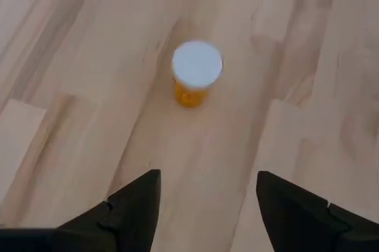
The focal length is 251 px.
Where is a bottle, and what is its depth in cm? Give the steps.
Location: (196, 71)
Edge pixels: (172, 74), (220, 74)
Size in the image = 220 - 172 = 48 px
True size: about 4.2 cm
Depth = focal length * true size / size in the image = 251 * 4.2 / 48 = 22.0 cm
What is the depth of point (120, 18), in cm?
29.7
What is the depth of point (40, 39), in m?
0.28
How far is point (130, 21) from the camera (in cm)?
29.8
